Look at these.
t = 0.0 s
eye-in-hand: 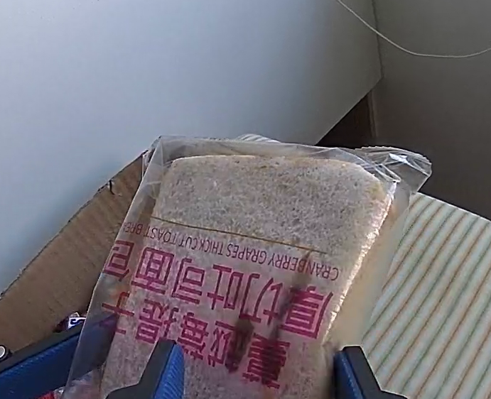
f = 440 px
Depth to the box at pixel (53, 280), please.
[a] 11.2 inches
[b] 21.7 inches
a
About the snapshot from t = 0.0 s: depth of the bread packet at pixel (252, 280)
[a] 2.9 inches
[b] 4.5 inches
b
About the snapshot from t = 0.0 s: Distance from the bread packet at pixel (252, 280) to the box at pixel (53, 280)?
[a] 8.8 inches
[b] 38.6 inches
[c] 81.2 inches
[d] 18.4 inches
a
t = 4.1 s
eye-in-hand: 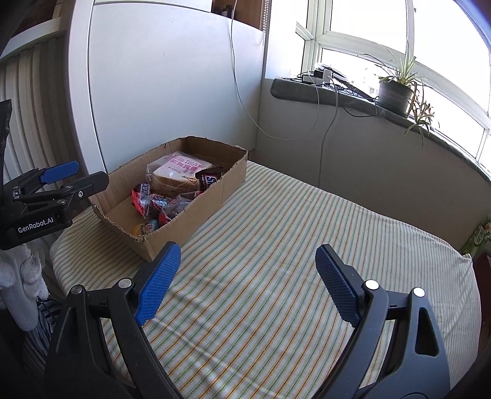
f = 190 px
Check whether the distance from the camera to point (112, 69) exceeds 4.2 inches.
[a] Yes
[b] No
a
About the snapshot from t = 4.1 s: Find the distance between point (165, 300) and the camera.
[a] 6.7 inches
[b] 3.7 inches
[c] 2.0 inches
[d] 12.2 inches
a
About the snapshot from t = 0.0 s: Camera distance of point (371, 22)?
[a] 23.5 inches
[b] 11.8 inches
a
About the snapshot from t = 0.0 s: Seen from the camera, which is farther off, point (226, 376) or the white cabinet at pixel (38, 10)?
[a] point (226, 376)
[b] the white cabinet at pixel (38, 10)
b
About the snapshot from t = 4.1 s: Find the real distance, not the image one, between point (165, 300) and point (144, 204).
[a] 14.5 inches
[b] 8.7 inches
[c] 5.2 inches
c
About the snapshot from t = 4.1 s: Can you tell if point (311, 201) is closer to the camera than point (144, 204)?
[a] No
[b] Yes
a
